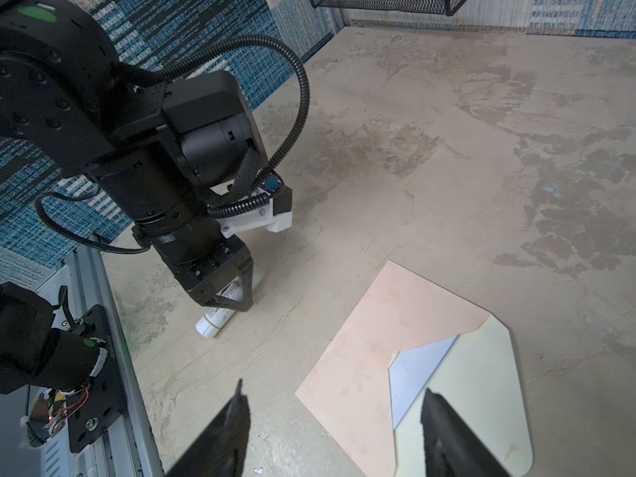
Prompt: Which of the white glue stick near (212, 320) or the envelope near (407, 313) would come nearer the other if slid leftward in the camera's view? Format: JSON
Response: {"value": "the envelope"}

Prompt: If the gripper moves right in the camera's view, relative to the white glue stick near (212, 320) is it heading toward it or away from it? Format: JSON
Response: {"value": "away from it"}

